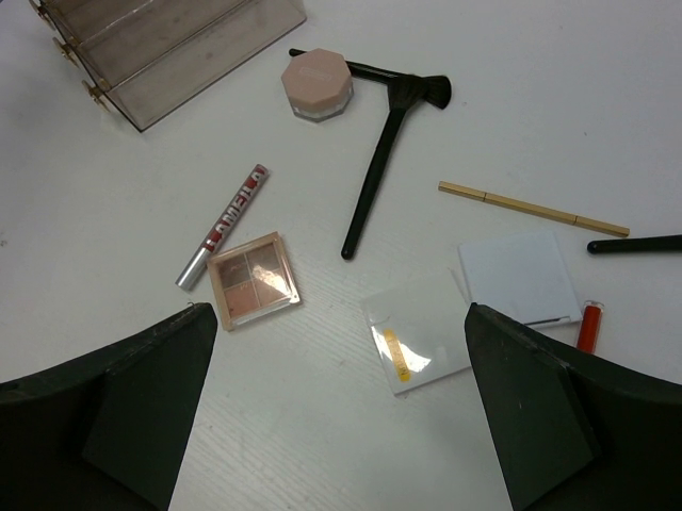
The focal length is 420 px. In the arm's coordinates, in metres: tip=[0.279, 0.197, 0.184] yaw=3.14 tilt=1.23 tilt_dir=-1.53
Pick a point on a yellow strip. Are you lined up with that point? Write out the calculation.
Yellow strip: at (398, 356)
Spot straight below the gripper: (373, 369)
Offset right in the picture: about 0.018 m
Offset up in the picture: about 0.008 m
Picture right, in the arm's axes = (cos(yaw), sin(yaw)) = (cos(3.14), sin(3.14)) = (-1.000, 0.002)
Picture up, in the arm's axes = (-sin(yaw), cos(yaw)) = (-0.002, -1.000)
Move = offset right * picture right + offset up * picture up = 0.018 * (-1.000, 0.002) + 0.008 * (-0.002, -1.000) = (-0.018, -0.008) m
New position = tip + move = (0.279, 0.197) + (-0.018, -0.008) = (0.261, 0.189) m
Length of the move = sqrt((-0.018)^2 + (-0.008)^2) = 0.01970 m
Lined up (within 0.02 m)? 0.01970 < 0.02, so yes
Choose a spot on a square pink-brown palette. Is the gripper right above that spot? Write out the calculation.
Square pink-brown palette: at (254, 280)
Spot straight below the gripper: (373, 369)
Offset right in the picture: about -0.098 m
Offset up in the picture: about 0.074 m
Picture right, in the arm's axes = (cos(yaw), sin(yaw)) = (cos(3.14), sin(3.14)) = (-1.000, 0.002)
Picture up, in the arm's axes = (-sin(yaw), cos(yaw)) = (-0.002, -1.000)
Move = offset right * picture right + offset up * picture up = -0.098 * (-1.000, 0.002) + 0.074 * (-0.002, -1.000) = (0.098, -0.074) m
New position = tip + move = (0.279, 0.197) + (0.098, -0.074) = (0.377, 0.123) m
Length of the move = sqrt(0.098^2 + (-0.074)^2) = 0.123 m
Lined up (within 0.02 m)? 0.123 >= 0.02, so no
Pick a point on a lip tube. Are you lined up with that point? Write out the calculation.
Lip tube: at (222, 226)
Spot straight below the gripper: (373, 369)
Offset right in the picture: about -0.130 m
Offset up in the picture: about 0.125 m
Picture right, in the arm's axes = (cos(yaw), sin(yaw)) = (cos(3.14), sin(3.14)) = (-1.000, 0.002)
Picture up, in the arm's axes = (-sin(yaw), cos(yaw)) = (-0.002, -1.000)
Move = offset right * picture right + offset up * picture up = -0.130 * (-1.000, 0.002) + 0.125 * (-0.002, -1.000) = (0.130, -0.125) m
New position = tip + move = (0.279, 0.197) + (0.130, -0.125) = (0.409, 0.072) m
Length of the move = sqrt(0.130^2 + (-0.125)^2) = 0.180 m
Lined up (within 0.02 m)? 0.180 >= 0.02, so no
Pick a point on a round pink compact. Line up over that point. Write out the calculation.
Round pink compact: at (317, 83)
Spot straight below the gripper: (373, 369)
Offset right in the picture: about -0.042 m
Offset up in the picture: about 0.257 m
Picture right, in the arm's axes = (cos(yaw), sin(yaw)) = (cos(3.14), sin(3.14)) = (-1.000, 0.002)
Picture up, in the arm's axes = (-sin(yaw), cos(yaw)) = (-0.002, -1.000)
Move = offset right * picture right + offset up * picture up = -0.042 * (-1.000, 0.002) + 0.257 * (-0.002, -1.000) = (0.041, -0.257) m
New position = tip + move = (0.279, 0.197) + (0.041, -0.257) = (0.320, -0.060) m
Length of the move = sqrt(0.041^2 + (-0.257)^2) = 0.260 m
Already lined up (within 0.02 m)? 0.260 >= 0.02, so no
